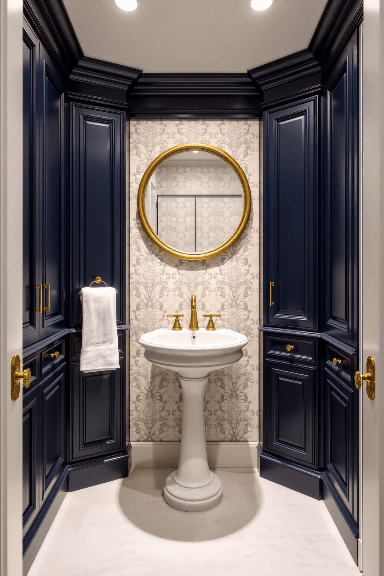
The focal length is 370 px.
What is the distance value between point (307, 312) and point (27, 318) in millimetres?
1442

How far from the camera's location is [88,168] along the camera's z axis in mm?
2133

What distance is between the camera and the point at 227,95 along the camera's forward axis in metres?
2.30

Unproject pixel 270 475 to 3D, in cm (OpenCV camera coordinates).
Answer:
(47, 113, 221)

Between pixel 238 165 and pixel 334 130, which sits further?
pixel 238 165

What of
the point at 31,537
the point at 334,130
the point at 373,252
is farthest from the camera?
the point at 334,130

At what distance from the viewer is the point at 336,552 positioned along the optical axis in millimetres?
1623

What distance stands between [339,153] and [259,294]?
95cm

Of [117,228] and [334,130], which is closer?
[334,130]

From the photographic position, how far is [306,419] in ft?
6.79

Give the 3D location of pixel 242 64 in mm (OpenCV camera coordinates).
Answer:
(297, -1305, 2133)

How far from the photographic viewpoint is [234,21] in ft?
5.89

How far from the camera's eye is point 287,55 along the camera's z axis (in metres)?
2.04

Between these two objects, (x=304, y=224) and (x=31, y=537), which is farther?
(x=304, y=224)

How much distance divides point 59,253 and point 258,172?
4.37 feet

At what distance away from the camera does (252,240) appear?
7.73 feet

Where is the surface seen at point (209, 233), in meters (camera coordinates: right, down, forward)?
(0.11, -0.35, 2.35)

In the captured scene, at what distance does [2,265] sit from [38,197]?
0.93 metres

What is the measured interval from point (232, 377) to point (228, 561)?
3.31 ft

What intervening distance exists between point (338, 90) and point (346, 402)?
151cm

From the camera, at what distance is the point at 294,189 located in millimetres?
2121

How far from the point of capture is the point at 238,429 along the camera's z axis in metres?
2.39

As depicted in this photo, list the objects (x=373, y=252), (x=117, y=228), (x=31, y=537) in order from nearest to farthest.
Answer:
1. (x=373, y=252)
2. (x=31, y=537)
3. (x=117, y=228)
